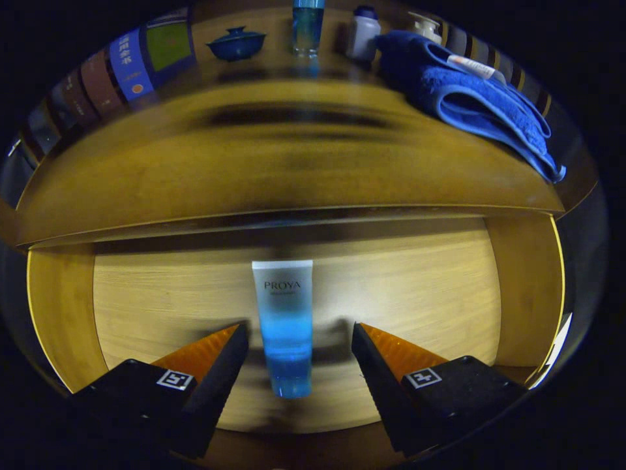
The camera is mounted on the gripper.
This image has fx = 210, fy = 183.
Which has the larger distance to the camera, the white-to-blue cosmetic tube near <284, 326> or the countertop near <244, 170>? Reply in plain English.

Of the white-to-blue cosmetic tube near <284, 326> and the countertop near <244, 170>, the one sitting further away is the white-to-blue cosmetic tube.

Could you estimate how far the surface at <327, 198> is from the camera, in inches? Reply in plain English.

From the lens, the surface at <327, 198> is about 2.6in away.

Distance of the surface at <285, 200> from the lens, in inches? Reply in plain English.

From the viewpoint of this photo, the surface at <285, 200> is 2.5in away.

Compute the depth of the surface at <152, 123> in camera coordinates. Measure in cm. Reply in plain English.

The estimated depth of the surface at <152, 123> from the camera is 8.4cm.

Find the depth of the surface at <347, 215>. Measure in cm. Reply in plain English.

The surface at <347, 215> is at a depth of 6.6cm.

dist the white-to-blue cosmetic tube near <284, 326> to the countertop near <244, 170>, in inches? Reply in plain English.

The countertop near <244, 170> lies at a distance from the white-to-blue cosmetic tube near <284, 326> of about 4.0in.

